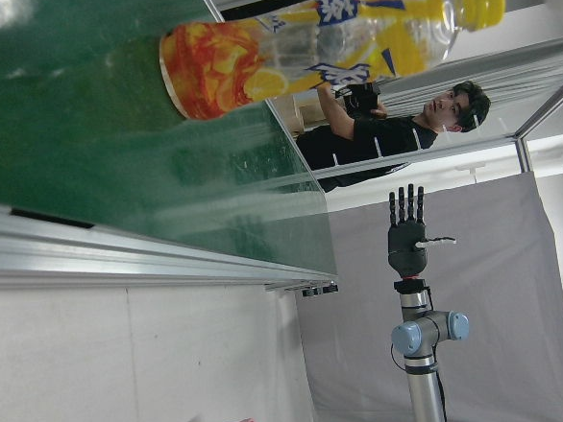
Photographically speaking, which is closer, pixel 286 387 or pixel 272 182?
pixel 272 182

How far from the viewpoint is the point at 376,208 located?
5.580ft

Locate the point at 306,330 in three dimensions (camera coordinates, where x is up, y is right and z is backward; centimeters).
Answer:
(-45.7, 9.7, -168.3)

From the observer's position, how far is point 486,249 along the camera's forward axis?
1.59 meters

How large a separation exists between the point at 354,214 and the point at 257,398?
34.50 inches

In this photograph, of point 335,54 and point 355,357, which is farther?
point 355,357

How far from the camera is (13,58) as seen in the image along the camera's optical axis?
16.1 cm

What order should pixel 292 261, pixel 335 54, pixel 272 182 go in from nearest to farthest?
pixel 335 54 → pixel 272 182 → pixel 292 261

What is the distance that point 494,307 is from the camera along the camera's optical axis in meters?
1.56

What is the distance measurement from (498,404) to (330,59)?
63.55 inches

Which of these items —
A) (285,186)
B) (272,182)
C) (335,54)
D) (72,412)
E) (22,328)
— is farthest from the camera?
(285,186)

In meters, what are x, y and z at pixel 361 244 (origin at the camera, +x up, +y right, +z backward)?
(-0.127, 0.306, -1.687)

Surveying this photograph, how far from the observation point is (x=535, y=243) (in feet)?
5.09

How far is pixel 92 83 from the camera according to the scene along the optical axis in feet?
0.68

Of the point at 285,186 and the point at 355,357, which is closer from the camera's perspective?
the point at 285,186

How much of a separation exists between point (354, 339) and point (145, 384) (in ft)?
3.84

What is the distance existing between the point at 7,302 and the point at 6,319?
0.60 inches

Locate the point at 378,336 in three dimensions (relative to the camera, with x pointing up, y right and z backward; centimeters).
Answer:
(-46.2, 35.5, -162.1)

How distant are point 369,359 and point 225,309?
0.88m

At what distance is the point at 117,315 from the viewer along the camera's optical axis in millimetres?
552

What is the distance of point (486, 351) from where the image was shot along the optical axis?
1543mm

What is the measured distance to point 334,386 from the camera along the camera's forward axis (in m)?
1.62

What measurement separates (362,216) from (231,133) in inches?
52.06
